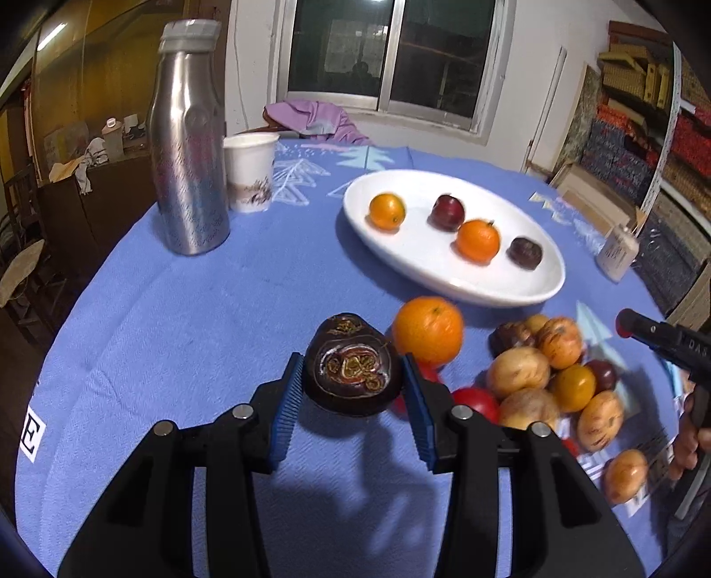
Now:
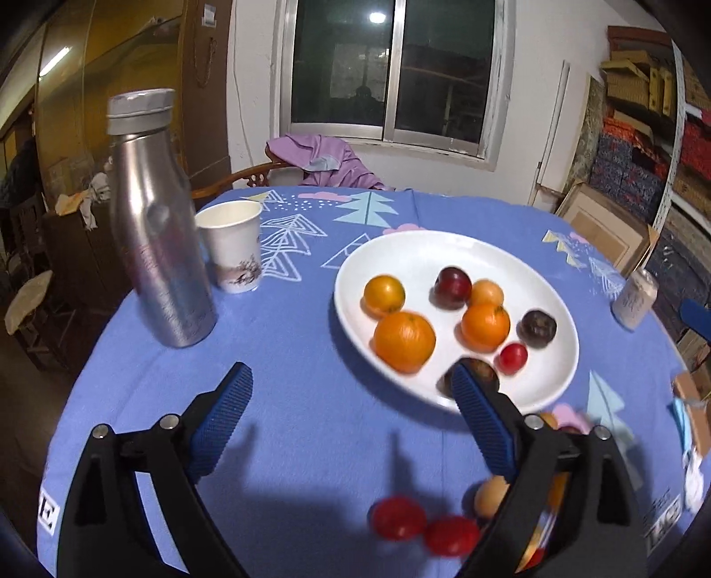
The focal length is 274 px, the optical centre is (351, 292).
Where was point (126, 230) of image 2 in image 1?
[162, 131]
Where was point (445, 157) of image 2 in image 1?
[438, 129]
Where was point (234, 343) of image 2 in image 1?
[248, 246]
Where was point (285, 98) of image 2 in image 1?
[283, 68]
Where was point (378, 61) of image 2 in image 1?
[376, 38]
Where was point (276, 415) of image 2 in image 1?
[290, 301]
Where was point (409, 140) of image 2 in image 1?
[404, 111]
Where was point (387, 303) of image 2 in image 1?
[392, 214]
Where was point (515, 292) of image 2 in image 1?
[504, 225]
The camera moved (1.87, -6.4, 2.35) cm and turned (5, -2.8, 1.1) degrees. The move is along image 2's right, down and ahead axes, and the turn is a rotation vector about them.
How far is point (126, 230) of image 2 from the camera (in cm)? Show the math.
Same point in image 1: (162, 131)
Lens distortion: too large to triangulate
Depth by eye ≈ 13.8 cm
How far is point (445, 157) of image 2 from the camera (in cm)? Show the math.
Same point in image 1: (438, 129)
Lens distortion: too large to triangulate
Depth by eye ≈ 121.4 cm
